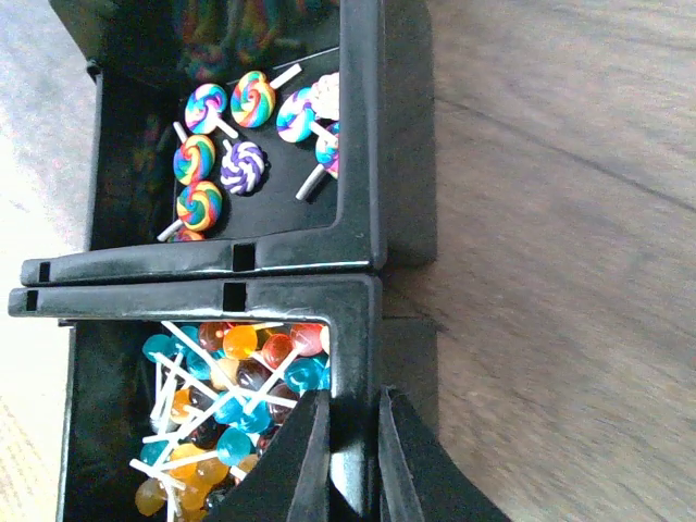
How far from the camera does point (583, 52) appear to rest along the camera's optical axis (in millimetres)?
143

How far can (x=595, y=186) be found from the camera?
137 millimetres

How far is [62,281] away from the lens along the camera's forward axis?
13.9 cm

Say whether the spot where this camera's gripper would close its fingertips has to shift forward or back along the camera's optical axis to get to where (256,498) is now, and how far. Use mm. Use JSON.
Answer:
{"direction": "back", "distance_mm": 42}

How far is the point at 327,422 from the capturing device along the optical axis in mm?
78

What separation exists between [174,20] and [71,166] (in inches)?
6.53

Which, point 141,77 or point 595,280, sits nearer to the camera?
point 595,280

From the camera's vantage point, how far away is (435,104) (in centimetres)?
16.7

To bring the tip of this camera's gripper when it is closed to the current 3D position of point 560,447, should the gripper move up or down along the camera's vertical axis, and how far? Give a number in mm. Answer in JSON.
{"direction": "down", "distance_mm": 25}

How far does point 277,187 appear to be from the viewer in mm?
197

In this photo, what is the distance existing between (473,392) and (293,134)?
12.9 centimetres

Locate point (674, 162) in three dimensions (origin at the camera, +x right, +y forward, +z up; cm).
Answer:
(10.0, 12.7, 3.0)

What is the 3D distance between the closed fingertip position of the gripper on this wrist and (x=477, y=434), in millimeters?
71

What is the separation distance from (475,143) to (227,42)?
0.391 ft

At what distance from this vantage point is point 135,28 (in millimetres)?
179

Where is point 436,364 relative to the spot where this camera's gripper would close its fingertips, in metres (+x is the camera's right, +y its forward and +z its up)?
(0.030, 0.054, -0.002)

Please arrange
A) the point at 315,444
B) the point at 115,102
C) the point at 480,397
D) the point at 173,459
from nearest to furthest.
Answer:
the point at 315,444, the point at 480,397, the point at 173,459, the point at 115,102

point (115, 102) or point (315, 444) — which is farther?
point (115, 102)

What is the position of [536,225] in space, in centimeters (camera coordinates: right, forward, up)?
(6.5, 14.4, 1.2)

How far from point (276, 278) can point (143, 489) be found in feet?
0.509

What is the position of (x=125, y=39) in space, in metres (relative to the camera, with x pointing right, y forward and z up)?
(-0.097, 0.185, 0.097)

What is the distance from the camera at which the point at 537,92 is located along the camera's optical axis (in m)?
0.149

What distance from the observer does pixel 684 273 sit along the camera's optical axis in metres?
0.123

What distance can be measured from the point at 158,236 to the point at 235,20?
10.9cm

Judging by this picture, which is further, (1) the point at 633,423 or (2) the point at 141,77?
(2) the point at 141,77

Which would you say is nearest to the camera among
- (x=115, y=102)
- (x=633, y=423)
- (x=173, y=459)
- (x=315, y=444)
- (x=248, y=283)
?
(x=315, y=444)

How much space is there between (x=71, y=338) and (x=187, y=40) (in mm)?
140
